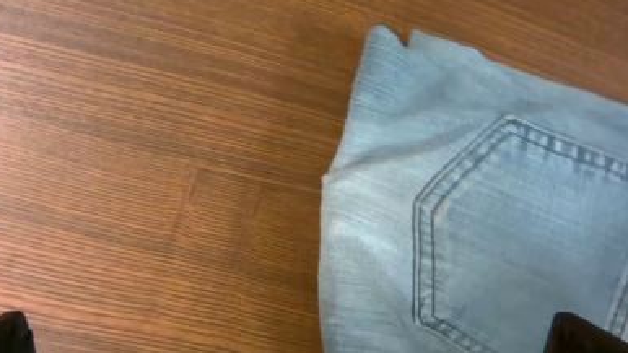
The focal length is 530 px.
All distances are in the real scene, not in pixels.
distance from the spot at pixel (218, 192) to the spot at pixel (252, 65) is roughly 7.2cm
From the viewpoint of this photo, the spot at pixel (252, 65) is 29.0cm away.
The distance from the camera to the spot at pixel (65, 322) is 27.3cm.
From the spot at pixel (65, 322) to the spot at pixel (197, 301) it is 6.8cm.
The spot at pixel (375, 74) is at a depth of 29.1cm.
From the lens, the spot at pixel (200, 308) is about 29.0cm away.
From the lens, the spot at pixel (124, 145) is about 27.6cm away.
